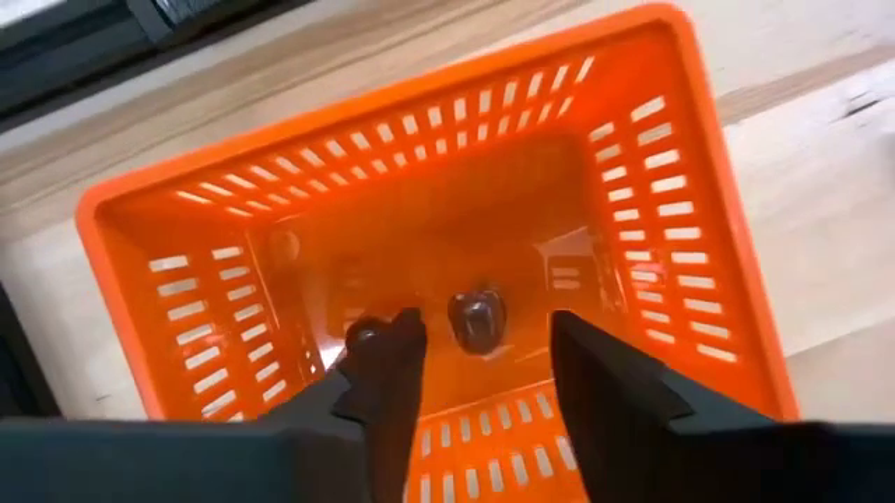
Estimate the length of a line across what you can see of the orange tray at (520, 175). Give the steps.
Actual size ~ 14.9 cm
Opposite edges: (146, 405), (741, 209)
Size in pixels = sqrt((741 - 146)**2 + (405 - 209)**2) = 626 px
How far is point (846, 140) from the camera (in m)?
0.159
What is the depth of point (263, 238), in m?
0.156
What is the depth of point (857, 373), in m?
0.165
